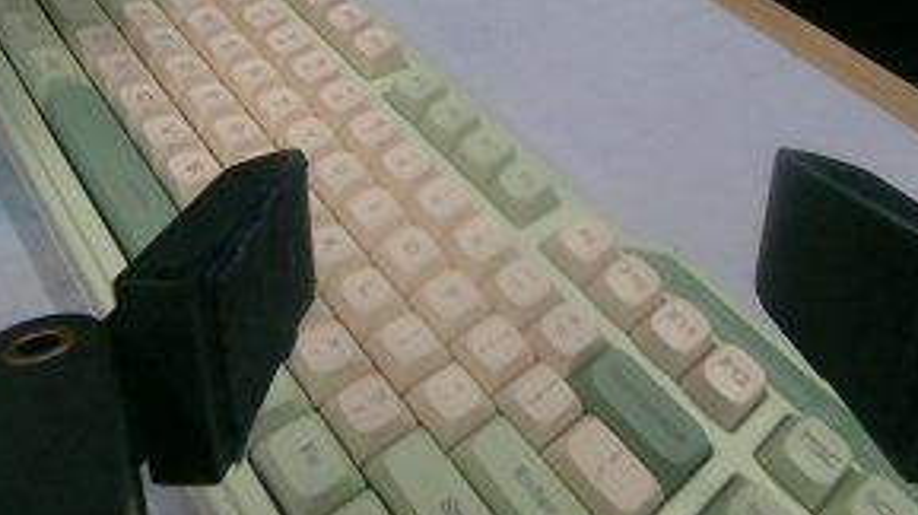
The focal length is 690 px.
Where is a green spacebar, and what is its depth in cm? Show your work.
Position in the image: (125, 189)
Opposite edges: (81, 180), (135, 148)
Apparent size = √((135 - 81)² + (180 - 148)²) = 63 px
Physical size ≈ 1.8 cm
Depth = focal length × physical size / apparent size = 690 × 1.8 / 63 = 19.7 cm
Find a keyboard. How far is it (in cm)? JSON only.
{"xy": [535, 398], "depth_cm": 17.8}
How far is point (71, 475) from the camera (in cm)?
5.0
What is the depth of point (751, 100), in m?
0.37
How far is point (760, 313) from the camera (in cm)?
25.7
